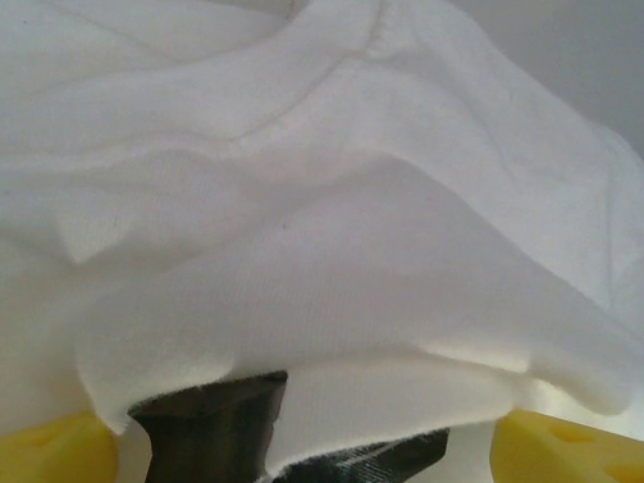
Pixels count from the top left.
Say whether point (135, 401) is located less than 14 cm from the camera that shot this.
yes
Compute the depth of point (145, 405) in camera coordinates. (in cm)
8.6 cm
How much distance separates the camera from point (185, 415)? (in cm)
8.4 cm
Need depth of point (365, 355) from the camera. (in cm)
9.5 cm
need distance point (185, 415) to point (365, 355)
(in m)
0.034 m
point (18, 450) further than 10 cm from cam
no
